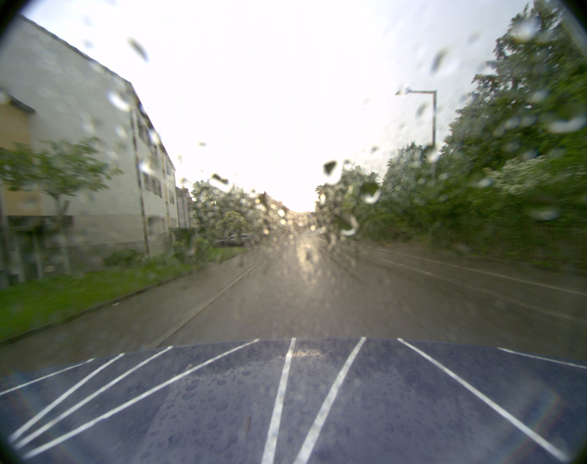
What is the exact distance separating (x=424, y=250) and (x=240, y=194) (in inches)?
1930

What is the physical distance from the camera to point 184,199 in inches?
1252

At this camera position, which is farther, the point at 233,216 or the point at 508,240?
the point at 233,216

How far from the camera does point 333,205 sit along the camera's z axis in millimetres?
38154

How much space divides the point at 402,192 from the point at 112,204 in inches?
854

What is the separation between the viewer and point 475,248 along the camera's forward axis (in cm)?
817

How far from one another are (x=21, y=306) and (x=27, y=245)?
675 cm

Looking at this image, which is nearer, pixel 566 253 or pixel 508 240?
pixel 566 253

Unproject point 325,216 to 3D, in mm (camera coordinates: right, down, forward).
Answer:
(6857, -3883, 46204)

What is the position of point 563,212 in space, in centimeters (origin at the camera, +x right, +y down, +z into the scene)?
(701, -56, 538)

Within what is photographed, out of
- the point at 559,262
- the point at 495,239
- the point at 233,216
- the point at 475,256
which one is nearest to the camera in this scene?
the point at 559,262

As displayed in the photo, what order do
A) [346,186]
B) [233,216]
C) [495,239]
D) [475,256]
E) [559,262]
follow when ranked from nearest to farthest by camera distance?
[559,262] → [495,239] → [475,256] → [233,216] → [346,186]

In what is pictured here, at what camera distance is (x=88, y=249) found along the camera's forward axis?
9.14 metres

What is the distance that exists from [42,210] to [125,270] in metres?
4.60

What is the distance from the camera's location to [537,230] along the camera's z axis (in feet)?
20.5

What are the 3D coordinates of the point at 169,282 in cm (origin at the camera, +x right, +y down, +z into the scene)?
(-402, 156, 663)

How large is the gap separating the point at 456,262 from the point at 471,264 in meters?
0.73

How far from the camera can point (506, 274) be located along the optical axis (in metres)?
6.33

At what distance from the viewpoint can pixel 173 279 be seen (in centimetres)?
693

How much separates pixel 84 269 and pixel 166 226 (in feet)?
27.7

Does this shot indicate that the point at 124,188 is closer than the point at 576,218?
No

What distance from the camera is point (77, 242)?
8980 mm

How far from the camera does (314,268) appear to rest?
9063 mm
